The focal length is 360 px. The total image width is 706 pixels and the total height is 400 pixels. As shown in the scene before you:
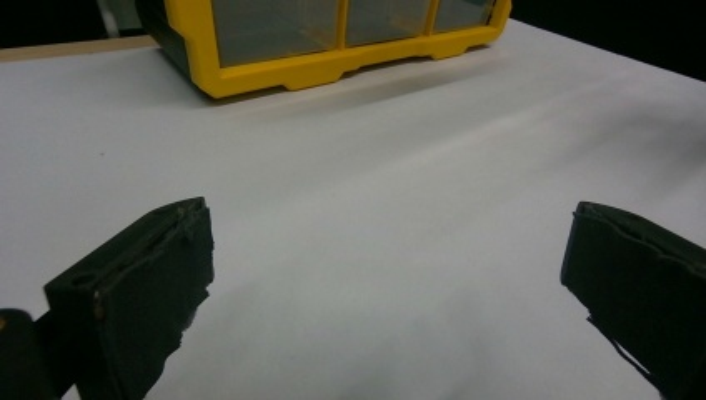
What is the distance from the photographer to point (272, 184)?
221 mm

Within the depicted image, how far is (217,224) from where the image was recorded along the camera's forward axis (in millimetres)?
192

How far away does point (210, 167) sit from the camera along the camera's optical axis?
226 millimetres

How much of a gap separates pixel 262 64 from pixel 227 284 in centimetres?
19.8

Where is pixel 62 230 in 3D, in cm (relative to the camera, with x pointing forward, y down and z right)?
(17.6, 1.5, -14.3)

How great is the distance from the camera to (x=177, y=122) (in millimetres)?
259

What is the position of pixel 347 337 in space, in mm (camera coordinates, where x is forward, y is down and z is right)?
(153, 58, -2)

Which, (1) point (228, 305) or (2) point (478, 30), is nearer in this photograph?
(1) point (228, 305)

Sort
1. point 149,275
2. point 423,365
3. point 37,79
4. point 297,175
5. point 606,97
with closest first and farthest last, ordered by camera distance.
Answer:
point 149,275
point 423,365
point 297,175
point 37,79
point 606,97

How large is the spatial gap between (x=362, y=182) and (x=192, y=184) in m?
0.10

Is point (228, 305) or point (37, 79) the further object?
point (37, 79)

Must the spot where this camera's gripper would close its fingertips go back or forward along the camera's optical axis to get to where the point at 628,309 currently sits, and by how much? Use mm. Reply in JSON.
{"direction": "back", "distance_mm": 46}

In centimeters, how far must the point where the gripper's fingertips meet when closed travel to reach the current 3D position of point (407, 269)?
7.8

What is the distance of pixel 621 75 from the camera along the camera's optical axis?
44.8 cm

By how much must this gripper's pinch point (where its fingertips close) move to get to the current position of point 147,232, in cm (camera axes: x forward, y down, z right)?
(-4.3, -0.1, -5.0)

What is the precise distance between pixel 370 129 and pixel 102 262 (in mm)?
239

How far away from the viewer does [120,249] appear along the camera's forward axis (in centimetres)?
6.6

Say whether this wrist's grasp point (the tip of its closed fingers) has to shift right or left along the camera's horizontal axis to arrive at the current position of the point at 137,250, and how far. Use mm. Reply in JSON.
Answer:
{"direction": "left", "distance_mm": 49}

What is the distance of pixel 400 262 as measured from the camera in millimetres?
187

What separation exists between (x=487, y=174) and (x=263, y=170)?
0.504 ft

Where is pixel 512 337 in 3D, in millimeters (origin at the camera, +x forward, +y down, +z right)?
(163, 62, 72)

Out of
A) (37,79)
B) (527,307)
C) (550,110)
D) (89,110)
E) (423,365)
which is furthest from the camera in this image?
(550,110)

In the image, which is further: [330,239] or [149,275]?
[330,239]

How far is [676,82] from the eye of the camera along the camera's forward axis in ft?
1.47

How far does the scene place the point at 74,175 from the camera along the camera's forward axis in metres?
0.21

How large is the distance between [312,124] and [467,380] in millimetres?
204

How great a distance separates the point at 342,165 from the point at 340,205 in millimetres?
40
